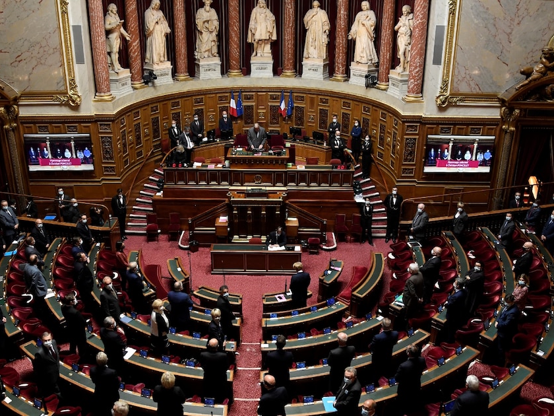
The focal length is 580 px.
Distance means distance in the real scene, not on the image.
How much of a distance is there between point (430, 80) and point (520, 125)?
321 centimetres

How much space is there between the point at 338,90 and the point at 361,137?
2527mm

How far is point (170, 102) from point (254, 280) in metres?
9.50

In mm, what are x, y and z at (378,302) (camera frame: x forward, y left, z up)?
(15139, -2633, -2447)

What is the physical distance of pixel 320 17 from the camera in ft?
78.7

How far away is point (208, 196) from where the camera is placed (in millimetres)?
19517

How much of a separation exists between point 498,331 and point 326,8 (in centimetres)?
1703

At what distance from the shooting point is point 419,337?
11871mm

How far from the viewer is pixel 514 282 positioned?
13.6 meters

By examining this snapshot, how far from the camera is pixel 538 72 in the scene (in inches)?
700

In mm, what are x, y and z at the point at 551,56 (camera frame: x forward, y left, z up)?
(17637, -8273, 4561)

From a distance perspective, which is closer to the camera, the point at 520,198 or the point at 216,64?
the point at 520,198

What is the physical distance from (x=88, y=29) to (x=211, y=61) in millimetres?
6612

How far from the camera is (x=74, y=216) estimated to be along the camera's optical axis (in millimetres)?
17526

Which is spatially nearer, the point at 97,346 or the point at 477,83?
the point at 97,346

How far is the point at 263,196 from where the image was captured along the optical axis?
61.4 feet

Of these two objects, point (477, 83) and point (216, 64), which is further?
point (216, 64)

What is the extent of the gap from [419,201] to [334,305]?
7.50 m

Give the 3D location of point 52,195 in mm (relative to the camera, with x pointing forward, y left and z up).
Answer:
(19867, 7768, 422)

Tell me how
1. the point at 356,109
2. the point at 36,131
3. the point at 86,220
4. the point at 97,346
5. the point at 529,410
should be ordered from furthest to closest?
the point at 356,109
the point at 36,131
the point at 86,220
the point at 97,346
the point at 529,410

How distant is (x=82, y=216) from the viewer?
16.1 metres

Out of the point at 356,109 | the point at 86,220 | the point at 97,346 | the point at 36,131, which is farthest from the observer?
the point at 356,109

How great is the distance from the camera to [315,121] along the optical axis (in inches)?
959
